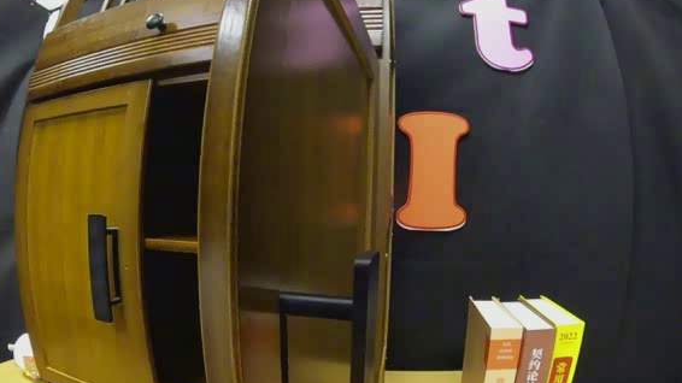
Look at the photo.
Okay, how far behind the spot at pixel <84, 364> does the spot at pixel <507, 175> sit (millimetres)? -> about 436 mm
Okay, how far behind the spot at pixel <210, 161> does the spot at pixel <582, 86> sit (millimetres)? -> about 716 mm
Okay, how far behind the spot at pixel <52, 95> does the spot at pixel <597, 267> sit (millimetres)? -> about 343 mm
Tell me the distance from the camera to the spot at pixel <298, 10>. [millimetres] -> about 186 mm
